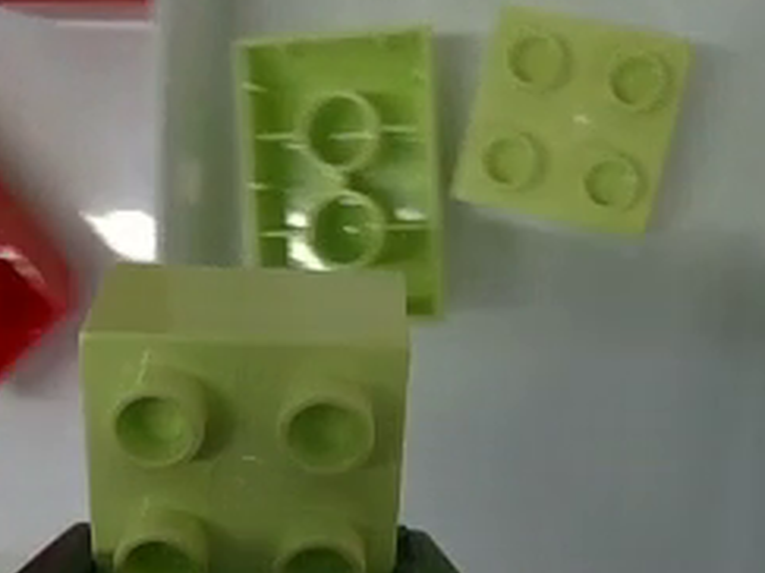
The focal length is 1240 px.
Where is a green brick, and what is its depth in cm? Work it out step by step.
Position in the image: (243, 385)
Opposite edges: (89, 455), (401, 464)
Apparent size = sqrt((401 - 89)^2 + (464 - 455)^2) = 312 px
Physical size: about 3.3 cm
Depth = focal length * physical size / apparent size = 1240 * 3.3 / 312 = 13.1 cm
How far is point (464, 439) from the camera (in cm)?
22.7
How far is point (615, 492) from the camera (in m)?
0.224
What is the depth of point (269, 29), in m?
0.221
